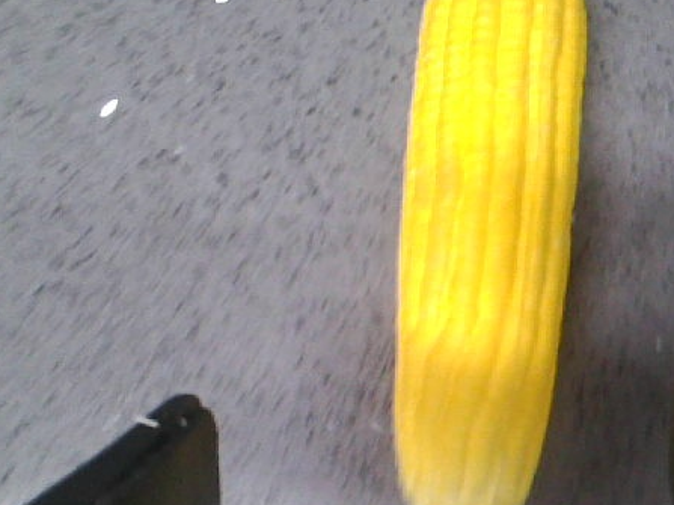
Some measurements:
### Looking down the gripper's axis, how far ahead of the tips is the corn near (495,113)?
108 millimeters.

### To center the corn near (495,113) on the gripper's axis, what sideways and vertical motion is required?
Right by 13 millimeters, up by 31 millimeters.

